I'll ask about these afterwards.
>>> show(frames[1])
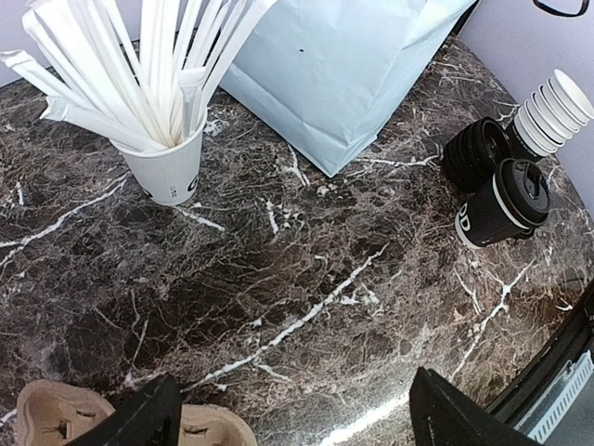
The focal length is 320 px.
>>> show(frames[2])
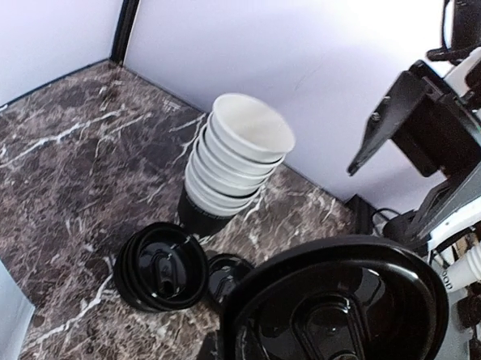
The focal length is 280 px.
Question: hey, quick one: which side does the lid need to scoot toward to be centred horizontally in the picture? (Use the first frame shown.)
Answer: left

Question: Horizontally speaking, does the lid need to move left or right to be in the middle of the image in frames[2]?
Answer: left

